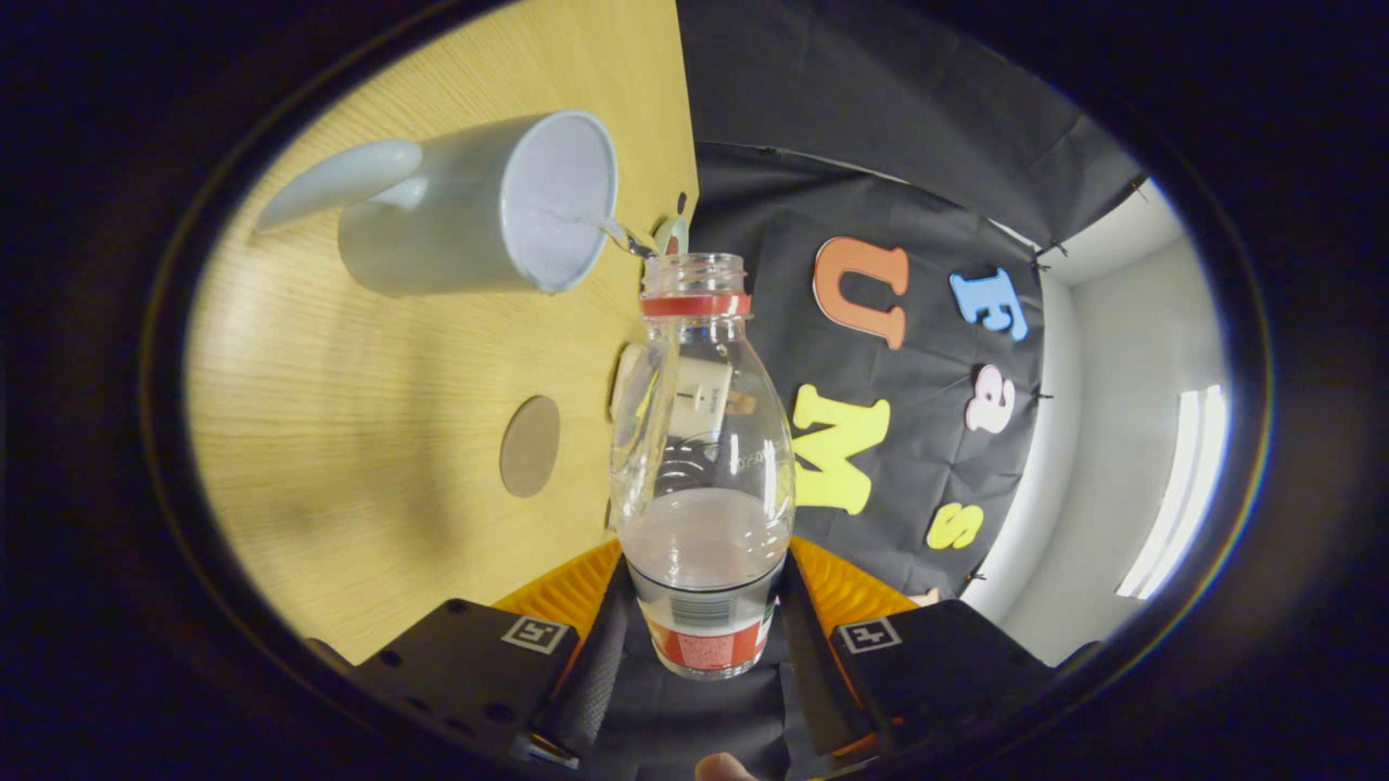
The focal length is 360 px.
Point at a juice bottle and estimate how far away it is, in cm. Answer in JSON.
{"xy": [703, 477], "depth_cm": 9.2}
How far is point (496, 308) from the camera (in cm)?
21.6
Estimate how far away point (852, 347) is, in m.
0.847
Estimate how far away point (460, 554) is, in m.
0.190
